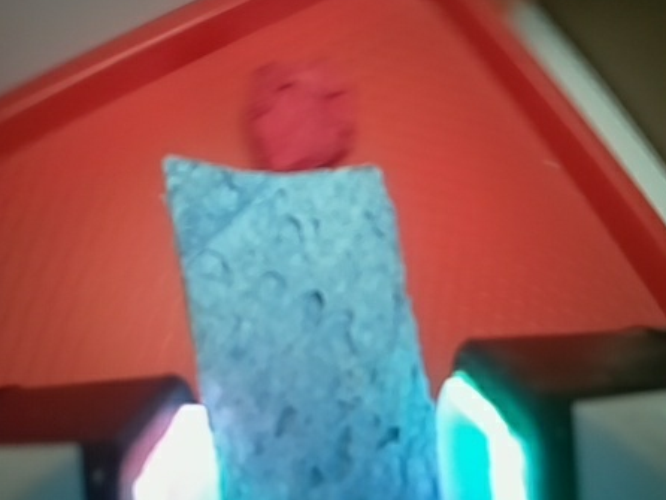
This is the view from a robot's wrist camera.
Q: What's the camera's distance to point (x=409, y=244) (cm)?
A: 21 cm or so.
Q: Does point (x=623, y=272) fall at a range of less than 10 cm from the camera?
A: no
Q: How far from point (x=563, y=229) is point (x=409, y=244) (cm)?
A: Straight line: 8 cm.
